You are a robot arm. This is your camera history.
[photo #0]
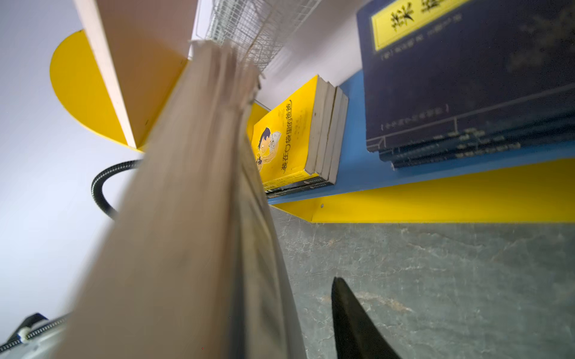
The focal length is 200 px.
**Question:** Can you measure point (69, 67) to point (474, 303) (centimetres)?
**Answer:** 61.6cm.

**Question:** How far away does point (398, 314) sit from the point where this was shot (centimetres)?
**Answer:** 28.7cm.

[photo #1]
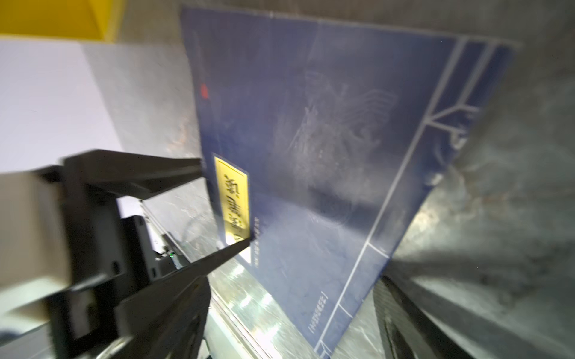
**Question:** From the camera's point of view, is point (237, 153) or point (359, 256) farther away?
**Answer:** Point (237, 153).

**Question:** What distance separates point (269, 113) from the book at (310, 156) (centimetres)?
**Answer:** 2.6cm.

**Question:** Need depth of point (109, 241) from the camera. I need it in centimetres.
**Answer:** 11.7cm.

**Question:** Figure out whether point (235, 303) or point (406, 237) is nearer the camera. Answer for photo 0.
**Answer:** Point (235, 303).

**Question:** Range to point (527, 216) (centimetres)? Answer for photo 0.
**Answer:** 21.5cm.

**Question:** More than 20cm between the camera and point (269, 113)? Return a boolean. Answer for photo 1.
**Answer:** False

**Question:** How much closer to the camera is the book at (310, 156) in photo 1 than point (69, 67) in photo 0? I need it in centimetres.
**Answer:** 21.3cm.

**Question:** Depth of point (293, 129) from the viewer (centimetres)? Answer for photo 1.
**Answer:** 8.8cm.

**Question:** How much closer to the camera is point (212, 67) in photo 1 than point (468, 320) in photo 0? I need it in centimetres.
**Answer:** 12.4cm.

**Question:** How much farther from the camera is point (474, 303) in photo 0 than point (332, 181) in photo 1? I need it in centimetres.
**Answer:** 14.1cm.

